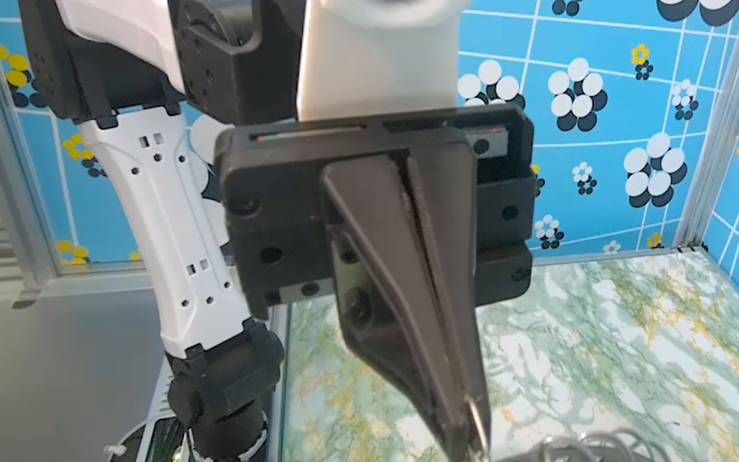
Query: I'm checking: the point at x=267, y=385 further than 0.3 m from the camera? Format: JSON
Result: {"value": true}
